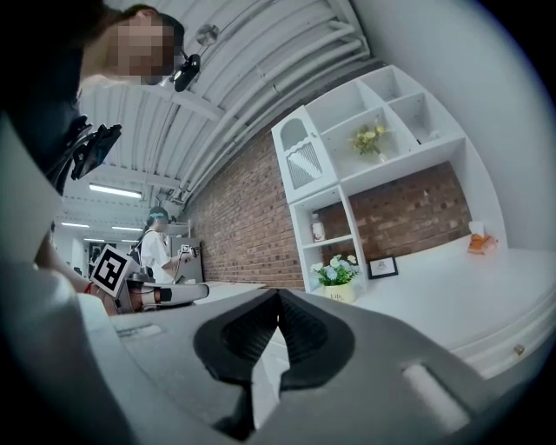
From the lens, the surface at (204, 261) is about 82.5 in away.
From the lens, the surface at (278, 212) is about 46.9 in away.
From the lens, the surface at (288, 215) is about 44.0 in away.
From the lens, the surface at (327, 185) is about 23.4 in away.
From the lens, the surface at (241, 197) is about 61.5 in away.
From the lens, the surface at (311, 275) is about 25.7 in away.
